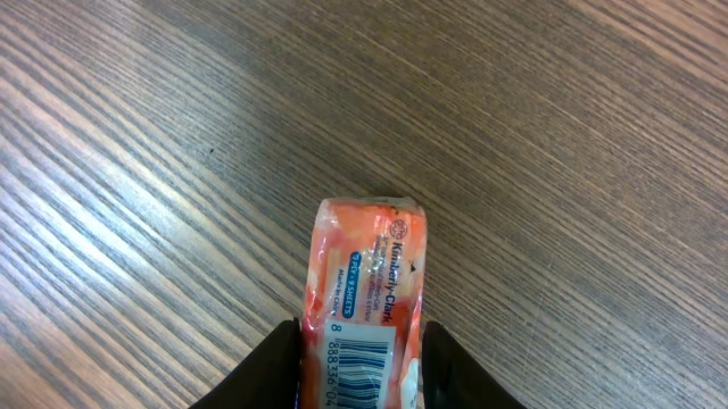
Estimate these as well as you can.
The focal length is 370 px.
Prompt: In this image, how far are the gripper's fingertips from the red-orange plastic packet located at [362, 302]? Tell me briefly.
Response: The red-orange plastic packet located at [362, 302] sits 0.016 meters from the gripper's fingertips.

